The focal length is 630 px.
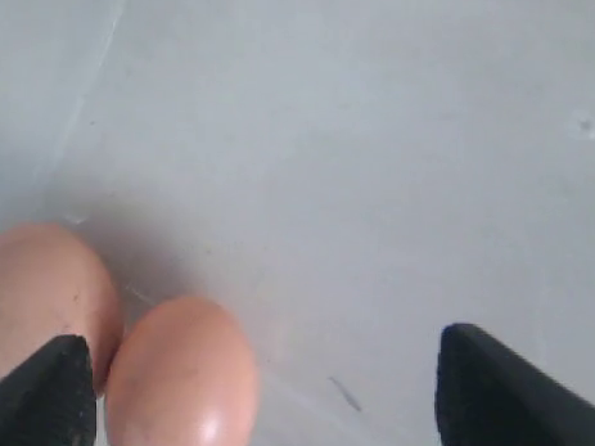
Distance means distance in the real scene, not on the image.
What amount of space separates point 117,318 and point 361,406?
81mm

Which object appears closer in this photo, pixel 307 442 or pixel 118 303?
pixel 118 303

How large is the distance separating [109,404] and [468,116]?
123mm

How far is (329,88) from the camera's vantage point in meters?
0.176

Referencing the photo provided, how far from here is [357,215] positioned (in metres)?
0.185

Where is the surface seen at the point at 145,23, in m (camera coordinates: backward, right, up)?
(-0.180, -0.044, 0.058)

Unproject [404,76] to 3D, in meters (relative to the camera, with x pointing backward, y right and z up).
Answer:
(-0.172, 0.029, 0.039)

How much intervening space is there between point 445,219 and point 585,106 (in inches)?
1.77

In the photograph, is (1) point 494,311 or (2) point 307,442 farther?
(2) point 307,442

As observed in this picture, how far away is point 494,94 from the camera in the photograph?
0.554 feet

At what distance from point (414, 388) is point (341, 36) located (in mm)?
107

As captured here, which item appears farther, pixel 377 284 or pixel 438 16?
pixel 377 284

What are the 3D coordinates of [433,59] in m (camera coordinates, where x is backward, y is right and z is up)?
(-0.169, 0.036, 0.043)

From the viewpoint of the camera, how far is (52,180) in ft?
0.659

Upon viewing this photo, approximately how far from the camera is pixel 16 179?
20.3 centimetres

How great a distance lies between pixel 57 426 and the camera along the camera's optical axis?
0.100m

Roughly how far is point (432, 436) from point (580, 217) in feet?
0.261

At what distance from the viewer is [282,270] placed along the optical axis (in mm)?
195

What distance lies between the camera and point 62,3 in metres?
0.183

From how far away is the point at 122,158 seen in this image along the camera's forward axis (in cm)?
19.4

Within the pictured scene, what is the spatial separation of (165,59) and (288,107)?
0.039m
